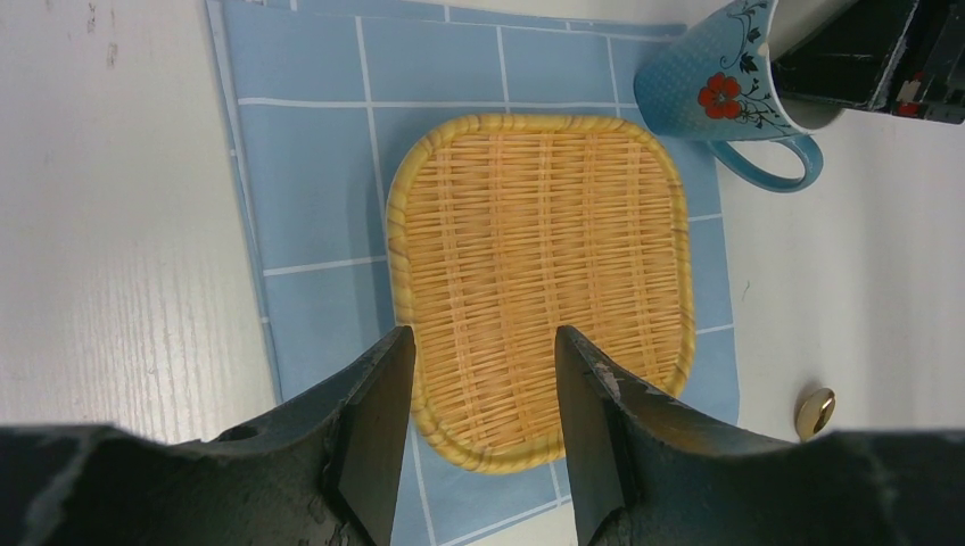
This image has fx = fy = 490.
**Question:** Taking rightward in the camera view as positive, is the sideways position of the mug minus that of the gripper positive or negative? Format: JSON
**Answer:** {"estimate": "positive"}

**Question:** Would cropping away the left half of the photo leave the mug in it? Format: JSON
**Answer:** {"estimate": "yes"}

